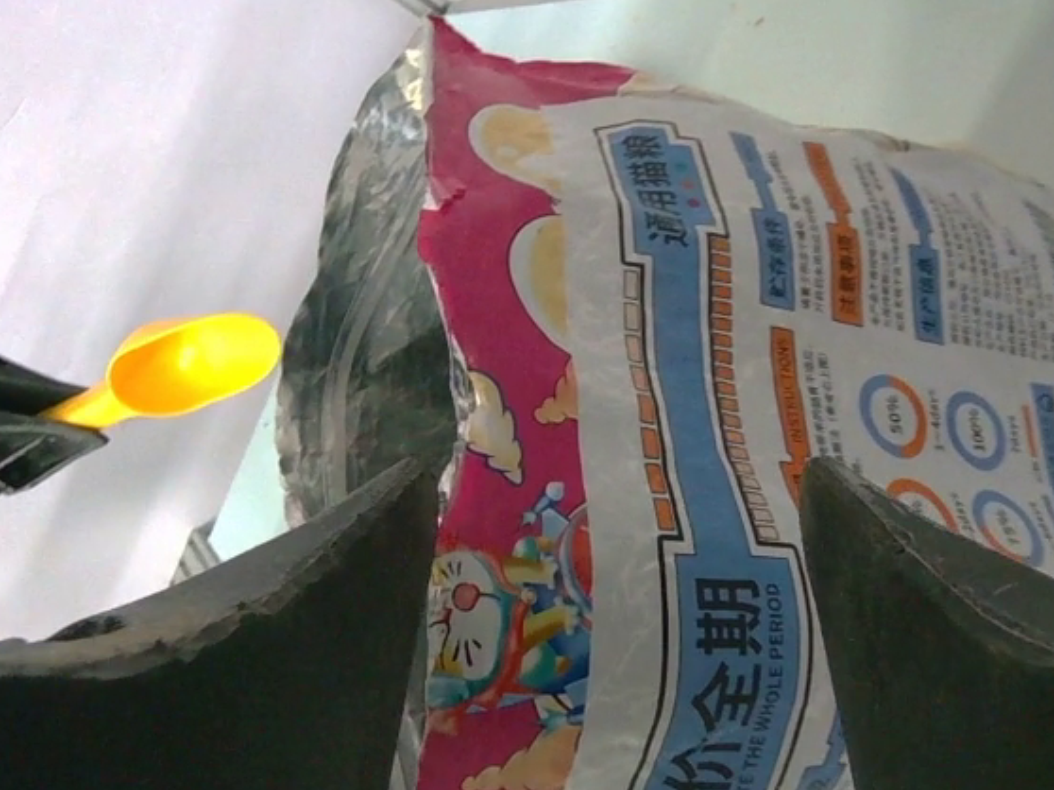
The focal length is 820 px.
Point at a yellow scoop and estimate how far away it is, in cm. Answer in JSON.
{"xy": [187, 361], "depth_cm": 49.7}
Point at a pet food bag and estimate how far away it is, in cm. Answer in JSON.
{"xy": [750, 293], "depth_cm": 21.7}
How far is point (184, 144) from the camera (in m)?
0.899
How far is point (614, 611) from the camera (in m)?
0.159
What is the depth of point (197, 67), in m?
0.888
